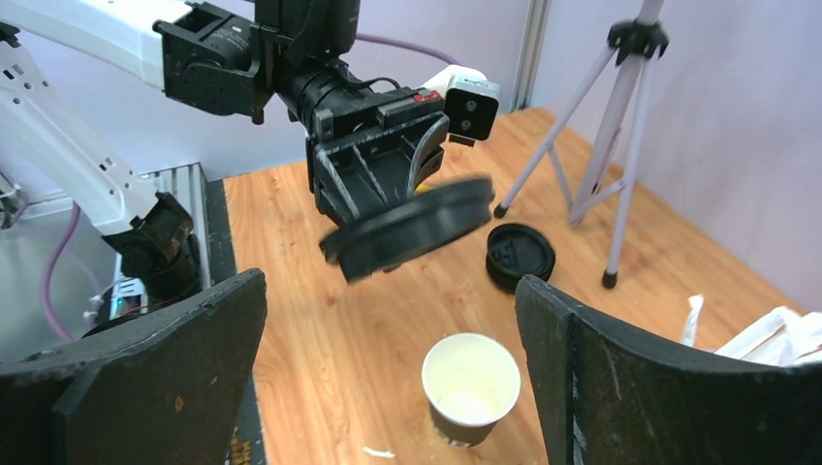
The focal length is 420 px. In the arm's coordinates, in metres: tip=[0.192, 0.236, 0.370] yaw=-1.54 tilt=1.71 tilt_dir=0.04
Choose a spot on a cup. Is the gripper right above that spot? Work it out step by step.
Cup: at (472, 382)
Spot straight below the gripper: below the image
Gap right in the image ~ 0.078 m
Gap up in the image ~ 0.108 m
Image right, in the arm's axes = (cos(yaw), sin(yaw)) = (cos(-1.54), sin(-1.54)) = (0.031, -1.000)
Image up, in the arm's axes = (-sin(yaw), cos(yaw)) = (1.000, 0.031)
Move = gap right * image right + gap up * image up = 0.078 * (0.031, -1.000) + 0.108 * (1.000, 0.031) = (0.110, -0.075) m
Target = tip + move = (0.192, 0.236) + (0.110, -0.075) = (0.302, 0.161) m
Length of the move = sqrt(0.110**2 + (-0.075)**2) = 0.133 m
Lined up (within 0.02 m)? 0.133 >= 0.02, so no
